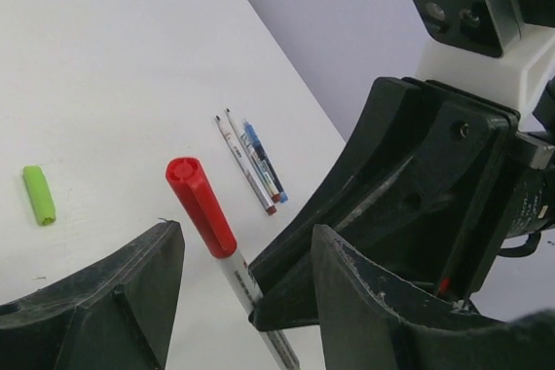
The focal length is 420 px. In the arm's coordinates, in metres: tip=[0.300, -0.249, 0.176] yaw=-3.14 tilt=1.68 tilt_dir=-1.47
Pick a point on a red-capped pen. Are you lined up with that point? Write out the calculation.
Red-capped pen: pixel (185, 175)
Spot straight below the gripper: (227, 245)
Gap right in the image ≈ -0.028 m
Gap up in the image ≈ 0.007 m
Image right, in the arm's axes = (cos(yaw), sin(yaw)) = (cos(-3.14), sin(-3.14)) = (-1.000, -0.002)
Image up, in the arm's axes = (-sin(yaw), cos(yaw)) = (0.002, -1.000)
Move = gap right × image right + gap up × image up = -0.028 × (-1.000, -0.002) + 0.007 × (0.002, -1.000) = (0.028, -0.007) m
New position = tip + move = (0.300, -0.249) + (0.028, -0.007) = (0.328, -0.256) m
Length of the move = √(0.028² + (-0.007)²) = 0.029 m
Lined up (within 0.02 m)? 0.029 ≥ 0.02, so no
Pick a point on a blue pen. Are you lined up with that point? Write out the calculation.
Blue pen: pixel (248, 127)
Spot straight below the gripper: (227, 245)
Gap right in the image ≈ 0.119 m
Gap up in the image ≈ 0.346 m
Image right, in the arm's axes = (cos(yaw), sin(yaw)) = (cos(-3.14), sin(-3.14)) = (-1.000, -0.002)
Image up, in the arm's axes = (-sin(yaw), cos(yaw)) = (0.002, -1.000)
Move = gap right × image right + gap up × image up = 0.119 × (-1.000, -0.002) + 0.346 × (0.002, -1.000) = (-0.118, -0.346) m
New position = tip + move = (0.300, -0.249) + (-0.118, -0.346) = (0.182, -0.595) m
Length of the move = √((-0.118)² + (-0.346)²) = 0.366 m
Lined up (within 0.02 m)? 0.366 ≥ 0.02, so no
